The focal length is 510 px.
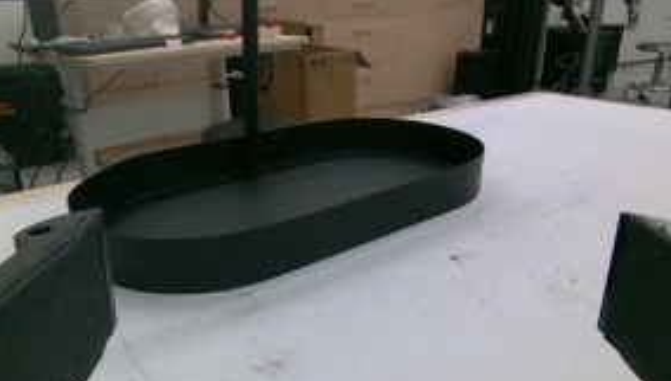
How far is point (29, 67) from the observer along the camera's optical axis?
7.706 ft

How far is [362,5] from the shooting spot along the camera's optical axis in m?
2.896

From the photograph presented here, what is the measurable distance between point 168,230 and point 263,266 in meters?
0.088

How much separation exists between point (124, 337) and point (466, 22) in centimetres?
352.8

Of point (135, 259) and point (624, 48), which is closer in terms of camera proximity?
point (135, 259)

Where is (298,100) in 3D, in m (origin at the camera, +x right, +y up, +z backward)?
(-0.174, 0.416, -2.389)

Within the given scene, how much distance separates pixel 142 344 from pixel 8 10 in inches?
117.98

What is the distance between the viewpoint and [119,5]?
1919mm

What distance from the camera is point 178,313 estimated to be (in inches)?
9.10

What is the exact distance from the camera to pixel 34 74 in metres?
2.339

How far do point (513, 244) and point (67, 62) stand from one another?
1372 mm

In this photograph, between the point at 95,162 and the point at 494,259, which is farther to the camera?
the point at 95,162

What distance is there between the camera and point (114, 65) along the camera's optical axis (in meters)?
1.306

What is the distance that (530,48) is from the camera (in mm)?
1586

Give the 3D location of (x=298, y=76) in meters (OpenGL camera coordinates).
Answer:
(-0.170, 0.514, -2.341)

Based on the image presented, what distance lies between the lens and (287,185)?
38.4 cm

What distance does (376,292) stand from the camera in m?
0.251

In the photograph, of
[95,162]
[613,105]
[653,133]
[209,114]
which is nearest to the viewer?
[653,133]

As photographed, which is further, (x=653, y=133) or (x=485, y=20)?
(x=485, y=20)

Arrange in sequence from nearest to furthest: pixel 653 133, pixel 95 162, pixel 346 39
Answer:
pixel 653 133 → pixel 95 162 → pixel 346 39

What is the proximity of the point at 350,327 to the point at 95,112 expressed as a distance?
1.785 meters

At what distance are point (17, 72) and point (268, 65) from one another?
3.852 feet

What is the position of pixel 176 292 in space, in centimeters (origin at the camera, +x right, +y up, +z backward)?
(-7.9, -5.0, -24.7)
